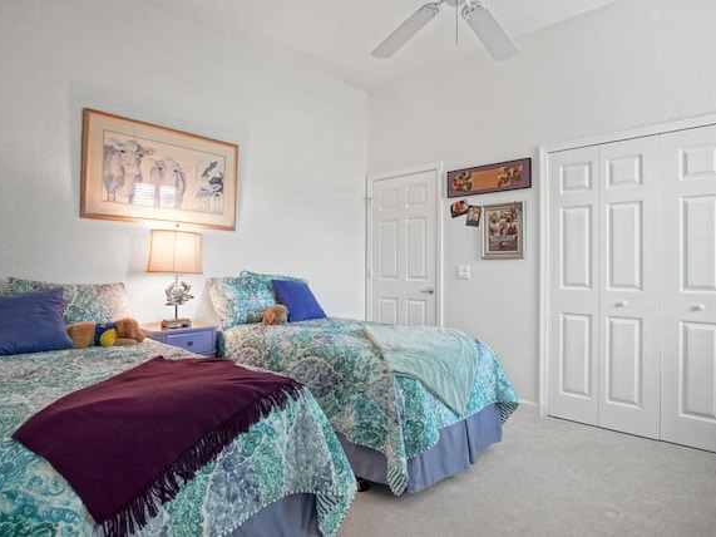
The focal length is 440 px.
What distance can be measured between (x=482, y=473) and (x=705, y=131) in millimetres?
2486

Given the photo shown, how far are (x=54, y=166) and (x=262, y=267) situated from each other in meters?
1.62

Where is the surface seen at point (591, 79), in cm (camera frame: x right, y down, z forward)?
(170, -137, 314)

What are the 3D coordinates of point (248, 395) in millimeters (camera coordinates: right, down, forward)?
(-353, 414, 1444)

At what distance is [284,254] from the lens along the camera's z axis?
4017 millimetres

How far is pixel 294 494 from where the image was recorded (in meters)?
1.54

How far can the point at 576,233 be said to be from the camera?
3.20 metres

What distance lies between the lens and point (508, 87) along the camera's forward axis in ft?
11.8

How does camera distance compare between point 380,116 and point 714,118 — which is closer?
point 714,118

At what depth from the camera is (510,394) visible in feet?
8.41

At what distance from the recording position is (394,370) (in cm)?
207

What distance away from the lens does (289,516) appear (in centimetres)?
152

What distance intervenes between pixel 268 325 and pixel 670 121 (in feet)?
9.89

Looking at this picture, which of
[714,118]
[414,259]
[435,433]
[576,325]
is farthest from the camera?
[414,259]

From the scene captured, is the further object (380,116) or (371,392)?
(380,116)

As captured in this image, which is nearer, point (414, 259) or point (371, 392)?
point (371, 392)

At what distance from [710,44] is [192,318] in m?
3.97

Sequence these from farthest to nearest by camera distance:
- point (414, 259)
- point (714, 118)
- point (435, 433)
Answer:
1. point (414, 259)
2. point (714, 118)
3. point (435, 433)

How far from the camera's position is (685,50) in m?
2.75

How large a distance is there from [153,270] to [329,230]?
1850 mm

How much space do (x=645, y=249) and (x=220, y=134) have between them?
3.27 m

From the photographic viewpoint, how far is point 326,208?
4.38 meters

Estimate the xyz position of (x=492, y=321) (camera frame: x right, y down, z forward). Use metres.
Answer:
(1.13, 0.45, 3.66)
